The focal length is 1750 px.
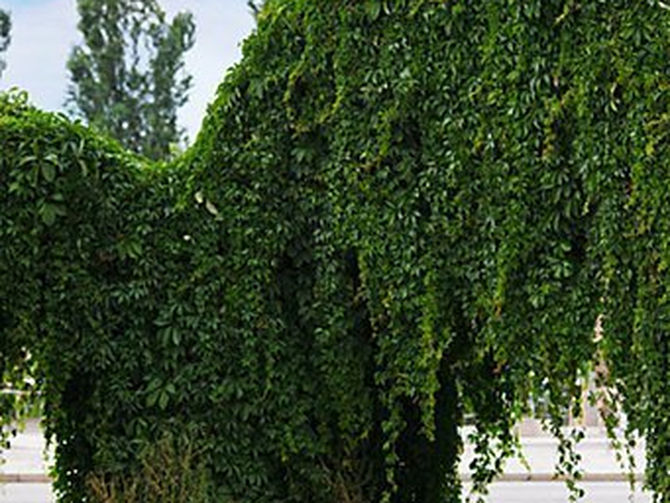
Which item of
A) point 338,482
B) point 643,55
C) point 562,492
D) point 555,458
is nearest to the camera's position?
point 643,55

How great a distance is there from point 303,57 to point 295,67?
8 centimetres

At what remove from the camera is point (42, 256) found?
1128 centimetres

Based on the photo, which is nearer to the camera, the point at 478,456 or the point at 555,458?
the point at 478,456

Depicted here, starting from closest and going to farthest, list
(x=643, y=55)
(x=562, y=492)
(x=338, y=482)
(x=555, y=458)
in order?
(x=643, y=55) < (x=338, y=482) < (x=562, y=492) < (x=555, y=458)

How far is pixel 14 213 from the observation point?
441 inches

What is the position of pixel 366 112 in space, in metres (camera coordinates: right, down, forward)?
(0.20, -0.87, 10.94)

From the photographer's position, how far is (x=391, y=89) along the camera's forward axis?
426 inches

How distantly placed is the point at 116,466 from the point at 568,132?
3.63 metres

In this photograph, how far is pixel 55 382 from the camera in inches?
446

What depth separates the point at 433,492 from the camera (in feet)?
41.1

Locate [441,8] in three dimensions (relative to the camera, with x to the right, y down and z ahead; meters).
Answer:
(0.65, -1.48, 10.67)

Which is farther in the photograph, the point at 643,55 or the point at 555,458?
the point at 555,458

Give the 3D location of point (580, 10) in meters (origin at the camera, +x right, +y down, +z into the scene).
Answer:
(1.42, -1.39, 10.09)

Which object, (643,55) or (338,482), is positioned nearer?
(643,55)

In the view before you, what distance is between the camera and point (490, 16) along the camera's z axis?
34.3 ft

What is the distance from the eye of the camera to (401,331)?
1089cm

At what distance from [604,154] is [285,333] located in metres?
2.61

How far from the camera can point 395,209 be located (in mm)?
10856

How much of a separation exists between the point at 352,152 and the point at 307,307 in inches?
43.7

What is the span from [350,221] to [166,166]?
1351 millimetres

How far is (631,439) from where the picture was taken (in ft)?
33.1

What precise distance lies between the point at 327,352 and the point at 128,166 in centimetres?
180
